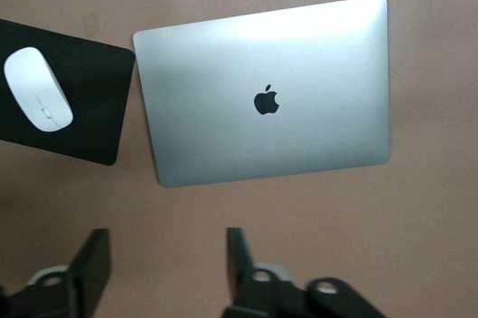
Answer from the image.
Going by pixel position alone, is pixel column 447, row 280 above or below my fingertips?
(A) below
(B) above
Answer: (A) below
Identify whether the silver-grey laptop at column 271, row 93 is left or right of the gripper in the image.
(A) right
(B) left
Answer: (A) right
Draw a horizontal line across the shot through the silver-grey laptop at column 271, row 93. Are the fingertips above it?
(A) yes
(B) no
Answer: (B) no
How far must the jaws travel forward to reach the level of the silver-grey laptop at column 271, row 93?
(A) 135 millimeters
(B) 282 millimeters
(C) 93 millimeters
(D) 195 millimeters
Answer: (B) 282 millimeters
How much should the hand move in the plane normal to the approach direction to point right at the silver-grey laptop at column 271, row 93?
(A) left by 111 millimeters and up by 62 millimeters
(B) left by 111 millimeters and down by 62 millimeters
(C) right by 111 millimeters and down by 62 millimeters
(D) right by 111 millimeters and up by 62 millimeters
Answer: (D) right by 111 millimeters and up by 62 millimeters
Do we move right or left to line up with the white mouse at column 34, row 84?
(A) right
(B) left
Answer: (B) left
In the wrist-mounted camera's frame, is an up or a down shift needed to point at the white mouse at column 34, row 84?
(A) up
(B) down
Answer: (A) up
